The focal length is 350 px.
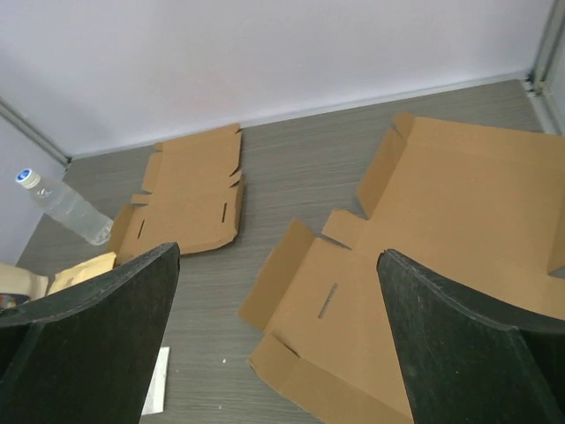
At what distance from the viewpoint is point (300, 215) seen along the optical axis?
2.040 feet

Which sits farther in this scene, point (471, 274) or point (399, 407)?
point (471, 274)

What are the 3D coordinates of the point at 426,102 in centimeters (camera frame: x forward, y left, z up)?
(67.0, -27.9, 21.2)

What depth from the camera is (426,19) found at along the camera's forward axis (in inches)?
23.67

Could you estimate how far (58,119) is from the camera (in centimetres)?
89.7

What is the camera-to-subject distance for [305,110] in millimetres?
768

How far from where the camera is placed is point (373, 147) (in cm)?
65.2

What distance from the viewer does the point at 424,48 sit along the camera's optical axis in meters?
0.64

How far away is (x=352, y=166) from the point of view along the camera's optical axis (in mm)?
644

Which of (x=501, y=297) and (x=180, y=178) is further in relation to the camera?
(x=180, y=178)

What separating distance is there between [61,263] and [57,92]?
1.345 ft

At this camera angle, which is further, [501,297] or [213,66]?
[213,66]

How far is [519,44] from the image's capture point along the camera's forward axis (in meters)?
0.62

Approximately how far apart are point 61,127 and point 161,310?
1002mm

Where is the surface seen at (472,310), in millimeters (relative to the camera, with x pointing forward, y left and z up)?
(80, -44, -23)

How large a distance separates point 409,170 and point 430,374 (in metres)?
0.55

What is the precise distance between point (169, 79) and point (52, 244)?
465 millimetres

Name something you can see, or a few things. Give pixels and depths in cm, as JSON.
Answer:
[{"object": "blue-and-white cap", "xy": [28, 178], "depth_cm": 59.3}]
